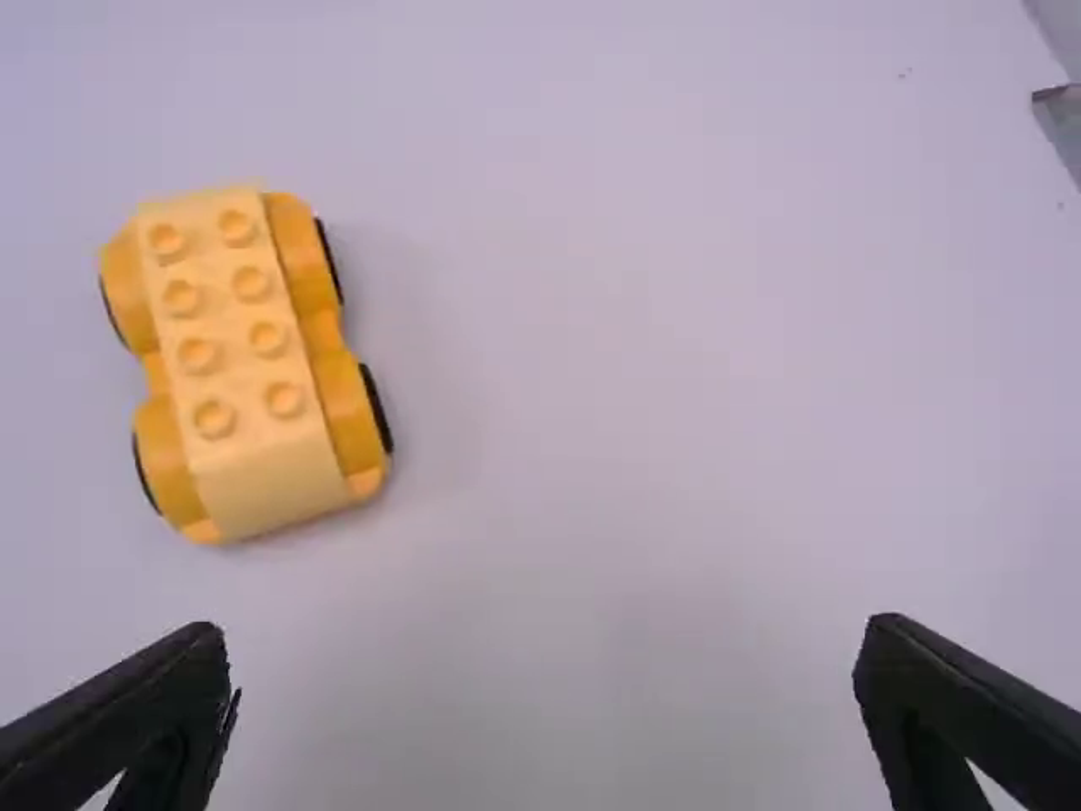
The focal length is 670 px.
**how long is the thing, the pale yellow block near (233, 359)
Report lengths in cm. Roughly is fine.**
approximately 9 centimetres

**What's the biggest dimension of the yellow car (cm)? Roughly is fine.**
approximately 9 centimetres

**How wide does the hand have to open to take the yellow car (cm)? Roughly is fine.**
approximately 5 centimetres

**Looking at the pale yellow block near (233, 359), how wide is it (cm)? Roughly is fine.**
approximately 3 centimetres

